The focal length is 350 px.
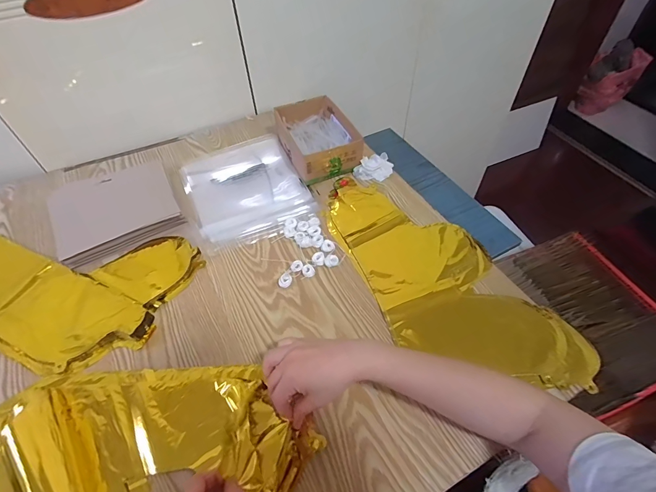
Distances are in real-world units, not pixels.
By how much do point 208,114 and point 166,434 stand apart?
2.205 ft

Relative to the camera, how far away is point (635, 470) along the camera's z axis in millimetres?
279

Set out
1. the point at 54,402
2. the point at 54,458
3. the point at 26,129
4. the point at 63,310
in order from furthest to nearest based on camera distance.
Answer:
the point at 26,129, the point at 63,310, the point at 54,402, the point at 54,458

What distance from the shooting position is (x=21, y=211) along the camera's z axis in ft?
2.16

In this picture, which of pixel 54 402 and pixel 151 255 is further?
pixel 151 255

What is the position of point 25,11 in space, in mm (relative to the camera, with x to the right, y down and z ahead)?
(-485, -376, 558)

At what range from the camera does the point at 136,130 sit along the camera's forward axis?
754 millimetres

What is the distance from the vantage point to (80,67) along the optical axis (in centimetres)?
63.8

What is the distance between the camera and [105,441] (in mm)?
407

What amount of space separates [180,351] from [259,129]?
55.1 centimetres

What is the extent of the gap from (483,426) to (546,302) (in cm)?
57.6

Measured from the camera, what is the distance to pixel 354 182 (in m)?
0.68

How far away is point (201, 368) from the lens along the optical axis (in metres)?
0.46

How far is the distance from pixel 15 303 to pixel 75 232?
135 mm

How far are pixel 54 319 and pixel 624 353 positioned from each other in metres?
1.10

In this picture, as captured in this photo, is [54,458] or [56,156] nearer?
[54,458]

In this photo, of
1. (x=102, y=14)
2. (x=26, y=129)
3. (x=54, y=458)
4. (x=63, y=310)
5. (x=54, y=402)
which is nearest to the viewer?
(x=54, y=458)

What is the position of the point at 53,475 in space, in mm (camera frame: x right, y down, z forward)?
(-284, 238, 362)

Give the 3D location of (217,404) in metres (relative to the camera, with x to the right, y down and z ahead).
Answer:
(-0.135, 0.195, 0.429)

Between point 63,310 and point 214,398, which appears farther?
point 63,310

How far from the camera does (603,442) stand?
0.30 metres

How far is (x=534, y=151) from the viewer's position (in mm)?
2293

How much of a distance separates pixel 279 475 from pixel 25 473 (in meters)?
0.26
